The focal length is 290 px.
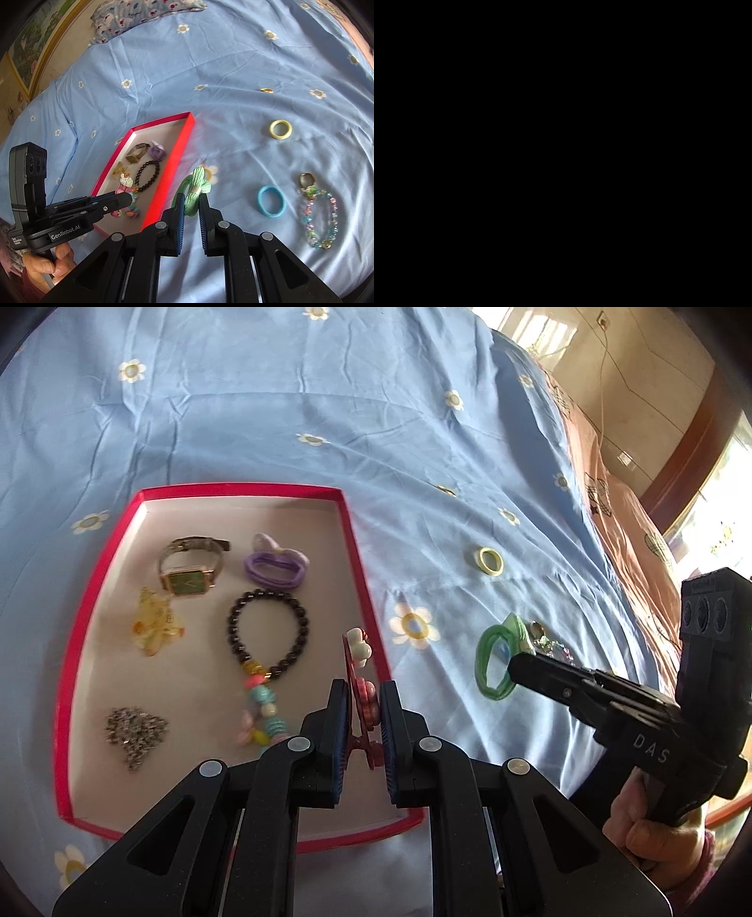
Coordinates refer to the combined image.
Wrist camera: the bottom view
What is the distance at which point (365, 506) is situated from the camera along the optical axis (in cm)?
29.9

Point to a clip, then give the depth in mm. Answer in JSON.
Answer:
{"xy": [366, 704], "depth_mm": 112}

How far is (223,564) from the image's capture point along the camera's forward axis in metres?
0.213

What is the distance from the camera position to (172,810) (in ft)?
0.156

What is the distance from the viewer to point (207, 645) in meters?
0.175

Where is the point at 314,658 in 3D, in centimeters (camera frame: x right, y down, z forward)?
(-3.2, 2.9, 19.2)

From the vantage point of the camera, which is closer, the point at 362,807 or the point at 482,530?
the point at 362,807

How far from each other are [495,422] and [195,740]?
2.521 ft

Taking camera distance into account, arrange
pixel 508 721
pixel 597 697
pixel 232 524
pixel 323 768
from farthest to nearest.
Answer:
1. pixel 232 524
2. pixel 508 721
3. pixel 597 697
4. pixel 323 768

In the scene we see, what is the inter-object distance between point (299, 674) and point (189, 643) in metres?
0.079

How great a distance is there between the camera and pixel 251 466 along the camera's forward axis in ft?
0.924

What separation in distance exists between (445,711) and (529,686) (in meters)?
0.068

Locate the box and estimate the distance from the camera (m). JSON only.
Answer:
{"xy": [356, 571], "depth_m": 0.218}

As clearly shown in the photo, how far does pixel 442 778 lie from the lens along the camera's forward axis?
65 mm

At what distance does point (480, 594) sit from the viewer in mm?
282

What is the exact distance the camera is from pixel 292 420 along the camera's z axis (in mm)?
362

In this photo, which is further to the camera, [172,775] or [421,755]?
[172,775]

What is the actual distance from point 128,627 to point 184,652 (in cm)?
5.4

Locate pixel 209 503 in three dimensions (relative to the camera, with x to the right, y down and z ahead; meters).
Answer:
(-0.149, -0.110, 0.240)
